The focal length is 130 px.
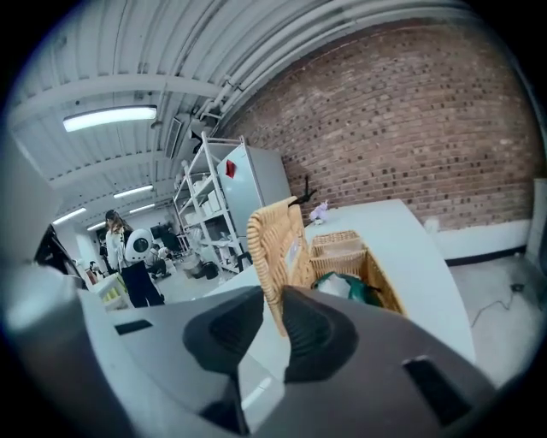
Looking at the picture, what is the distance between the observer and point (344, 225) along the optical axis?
66.1 cm

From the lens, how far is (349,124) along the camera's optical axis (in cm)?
94.1

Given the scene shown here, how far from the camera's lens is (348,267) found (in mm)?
242

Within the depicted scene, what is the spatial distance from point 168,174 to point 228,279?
4.065m

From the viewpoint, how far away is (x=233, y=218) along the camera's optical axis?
1.430 meters

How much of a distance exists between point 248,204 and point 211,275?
1.684 m

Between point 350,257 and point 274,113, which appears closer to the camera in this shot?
point 350,257

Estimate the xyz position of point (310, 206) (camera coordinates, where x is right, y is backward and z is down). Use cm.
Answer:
(42.4, -146.5, -16.5)

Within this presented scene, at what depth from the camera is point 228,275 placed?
2.040 metres

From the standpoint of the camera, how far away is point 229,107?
1480mm

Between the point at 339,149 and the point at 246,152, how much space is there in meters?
0.880

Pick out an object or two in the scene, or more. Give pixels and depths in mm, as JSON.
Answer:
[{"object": "box", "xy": [363, 261], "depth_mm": 230}]

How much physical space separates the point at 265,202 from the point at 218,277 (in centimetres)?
174.2

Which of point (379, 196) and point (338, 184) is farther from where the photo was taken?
point (338, 184)

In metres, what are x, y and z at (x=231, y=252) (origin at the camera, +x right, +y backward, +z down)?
(-0.717, -2.066, 0.535)

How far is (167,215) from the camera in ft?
15.346

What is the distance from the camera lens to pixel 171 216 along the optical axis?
15.800 ft

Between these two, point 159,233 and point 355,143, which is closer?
point 355,143
